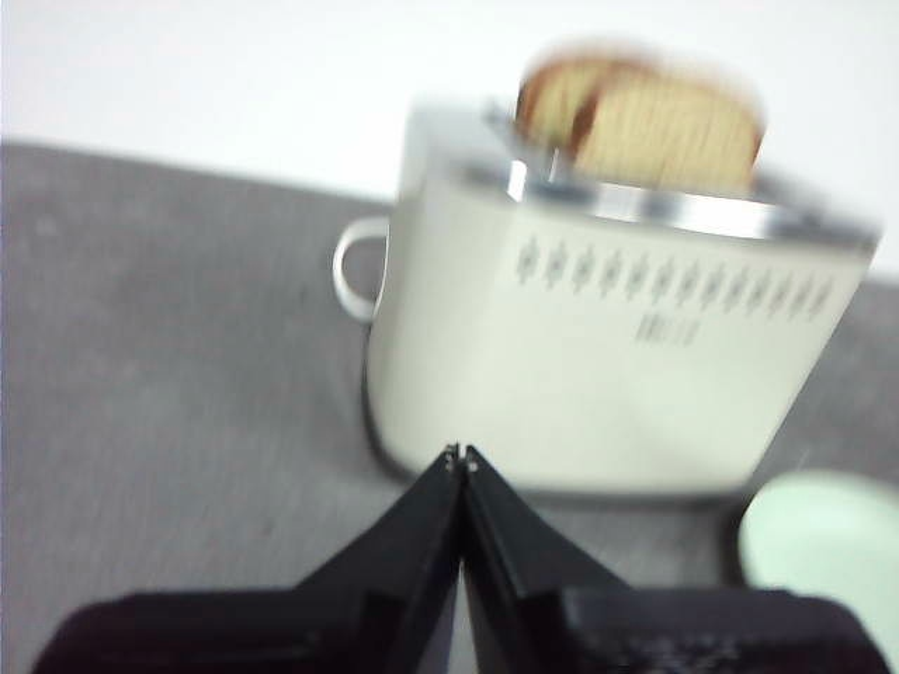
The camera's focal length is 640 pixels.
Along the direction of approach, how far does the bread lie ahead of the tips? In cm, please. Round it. About 22 centimetres.
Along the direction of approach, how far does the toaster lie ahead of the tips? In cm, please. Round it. About 18 centimetres.
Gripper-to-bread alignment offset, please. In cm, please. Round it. 10 centimetres right, 6 centimetres up.
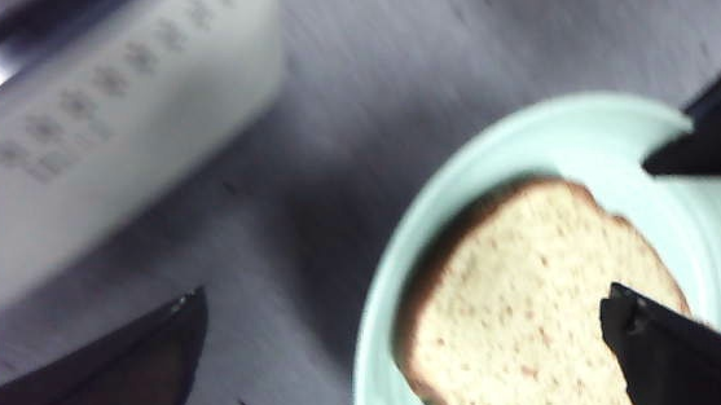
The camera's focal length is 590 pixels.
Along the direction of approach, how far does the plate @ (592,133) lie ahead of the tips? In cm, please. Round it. About 9 centimetres.
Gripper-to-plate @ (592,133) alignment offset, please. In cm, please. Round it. 7 centimetres right, 2 centimetres up.
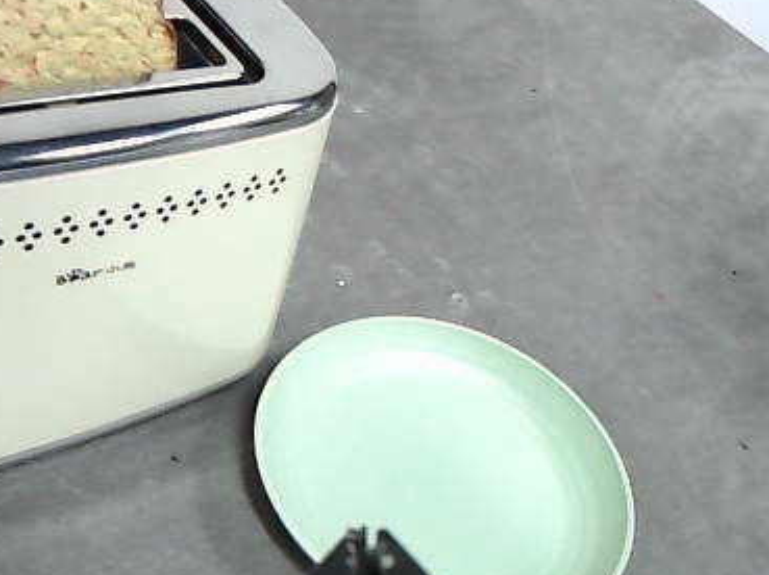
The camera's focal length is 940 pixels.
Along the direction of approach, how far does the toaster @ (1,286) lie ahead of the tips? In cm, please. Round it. About 21 centimetres.
